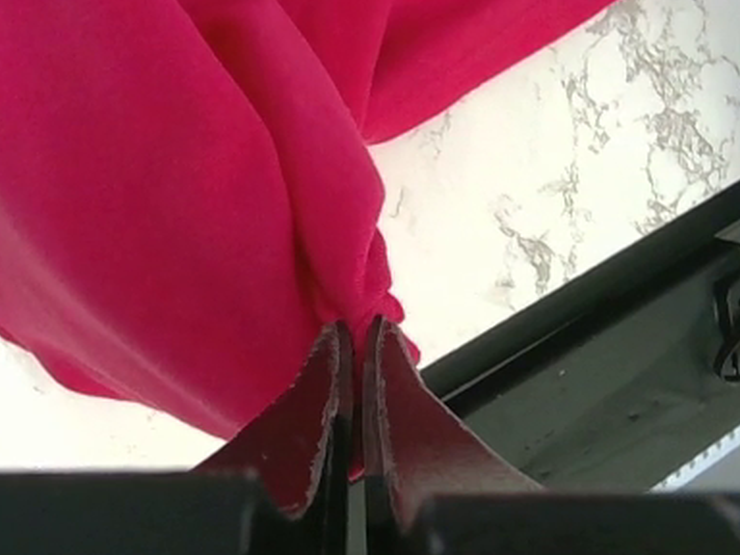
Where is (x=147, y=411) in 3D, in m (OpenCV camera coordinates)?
(-0.089, 0.053, 0.304)

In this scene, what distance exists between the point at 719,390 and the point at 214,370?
1.204 ft

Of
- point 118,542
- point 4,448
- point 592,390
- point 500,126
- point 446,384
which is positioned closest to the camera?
point 118,542

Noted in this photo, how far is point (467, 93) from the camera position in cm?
31.4

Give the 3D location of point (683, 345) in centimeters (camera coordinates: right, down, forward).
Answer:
(17.4, 3.8, 42.1)

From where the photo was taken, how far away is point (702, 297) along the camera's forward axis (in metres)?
0.418

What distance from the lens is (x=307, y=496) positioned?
7.2 cm

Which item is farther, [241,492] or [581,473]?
[581,473]

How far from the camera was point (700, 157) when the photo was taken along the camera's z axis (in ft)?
1.281

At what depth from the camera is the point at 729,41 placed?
0.377 metres

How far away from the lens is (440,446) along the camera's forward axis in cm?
8.9

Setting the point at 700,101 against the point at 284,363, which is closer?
the point at 284,363

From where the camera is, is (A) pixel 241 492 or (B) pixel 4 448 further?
(B) pixel 4 448

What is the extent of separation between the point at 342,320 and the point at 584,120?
24.3 centimetres

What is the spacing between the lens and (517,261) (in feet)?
1.181

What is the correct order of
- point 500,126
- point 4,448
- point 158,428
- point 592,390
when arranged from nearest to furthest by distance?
point 4,448 < point 158,428 < point 500,126 < point 592,390

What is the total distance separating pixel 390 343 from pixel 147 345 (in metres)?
0.066

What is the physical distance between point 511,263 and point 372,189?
0.205 meters

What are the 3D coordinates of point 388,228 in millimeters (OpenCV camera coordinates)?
(8, -21, 326)

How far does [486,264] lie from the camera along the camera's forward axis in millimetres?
353

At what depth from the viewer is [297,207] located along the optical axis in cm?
16.6

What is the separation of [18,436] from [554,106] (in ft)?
0.867
